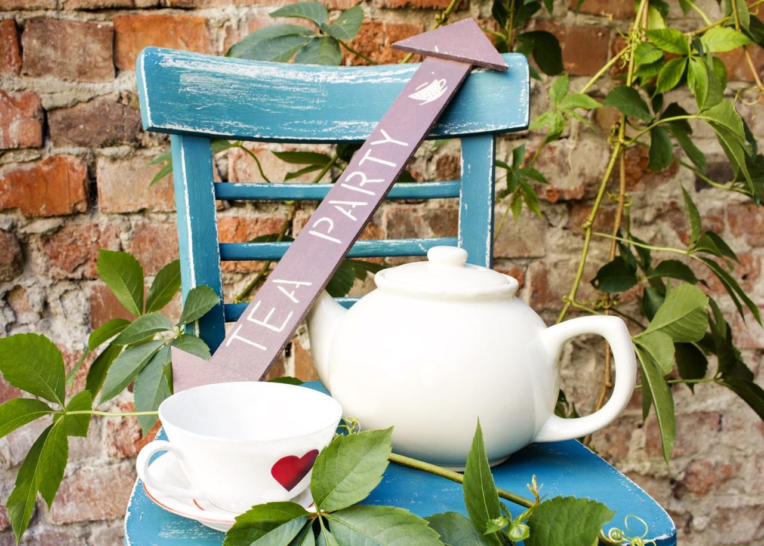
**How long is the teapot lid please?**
105 mm

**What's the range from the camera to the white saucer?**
701 mm

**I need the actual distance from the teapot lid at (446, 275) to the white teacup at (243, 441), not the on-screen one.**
207 mm

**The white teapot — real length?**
238 mm

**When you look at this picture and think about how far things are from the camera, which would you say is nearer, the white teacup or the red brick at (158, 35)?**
the white teacup

